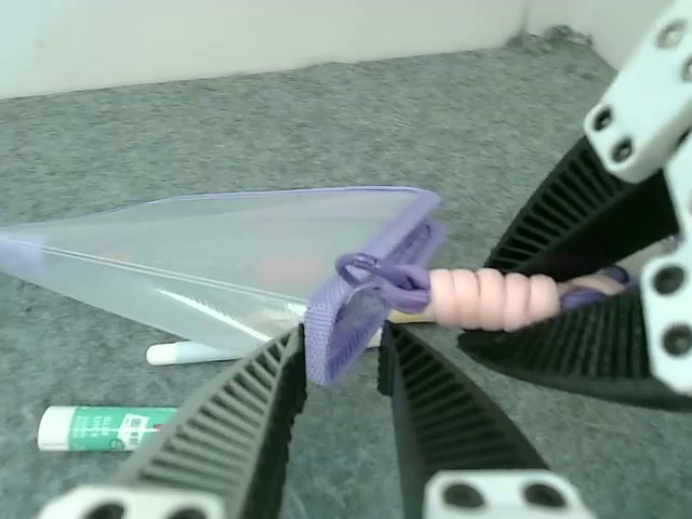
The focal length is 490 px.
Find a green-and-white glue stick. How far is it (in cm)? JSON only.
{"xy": [106, 427], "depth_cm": 21.9}
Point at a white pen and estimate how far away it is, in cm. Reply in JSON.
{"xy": [189, 350], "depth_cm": 26.4}
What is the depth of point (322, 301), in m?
0.108
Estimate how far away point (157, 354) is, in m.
0.260
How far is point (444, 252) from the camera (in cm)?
36.2
